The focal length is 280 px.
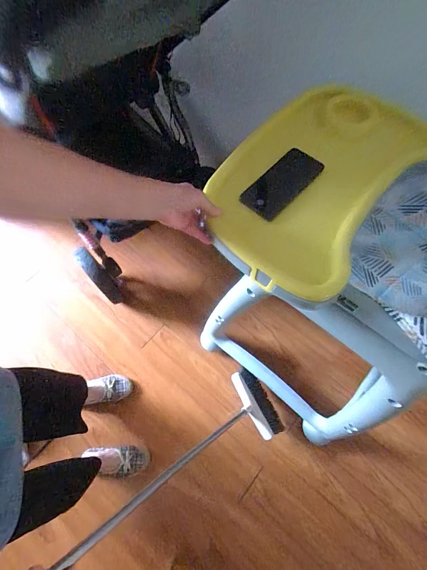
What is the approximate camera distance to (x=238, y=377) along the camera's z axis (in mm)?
953

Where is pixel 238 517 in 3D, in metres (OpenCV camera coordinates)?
(0.079, 0.740, 0.902)

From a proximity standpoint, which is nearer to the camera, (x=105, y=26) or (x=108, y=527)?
(x=105, y=26)

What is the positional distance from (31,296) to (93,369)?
0.420 meters

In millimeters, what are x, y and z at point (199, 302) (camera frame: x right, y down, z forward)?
(-63, 75, 1249)

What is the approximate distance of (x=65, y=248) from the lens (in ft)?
4.146

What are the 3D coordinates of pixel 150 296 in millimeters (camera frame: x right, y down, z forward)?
(-276, 50, 1248)

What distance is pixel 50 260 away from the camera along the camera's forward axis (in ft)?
4.069

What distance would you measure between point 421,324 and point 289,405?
26.58 inches

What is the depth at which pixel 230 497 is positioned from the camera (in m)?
0.919

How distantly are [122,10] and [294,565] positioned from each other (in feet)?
4.339

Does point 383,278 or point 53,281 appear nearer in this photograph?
point 383,278

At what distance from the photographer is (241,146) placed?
54.8 cm

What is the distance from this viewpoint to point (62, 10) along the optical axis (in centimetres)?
35.5

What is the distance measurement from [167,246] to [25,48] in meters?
0.858

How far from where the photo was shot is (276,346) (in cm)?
112.7

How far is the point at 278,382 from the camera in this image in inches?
38.41

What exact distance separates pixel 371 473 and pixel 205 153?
1281 mm

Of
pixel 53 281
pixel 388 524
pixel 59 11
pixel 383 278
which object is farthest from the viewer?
pixel 53 281

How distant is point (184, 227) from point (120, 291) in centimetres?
84.0

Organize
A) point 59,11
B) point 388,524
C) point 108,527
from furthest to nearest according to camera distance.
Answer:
1. point 388,524
2. point 108,527
3. point 59,11

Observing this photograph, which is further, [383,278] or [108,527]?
[383,278]

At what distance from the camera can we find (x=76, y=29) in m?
0.383
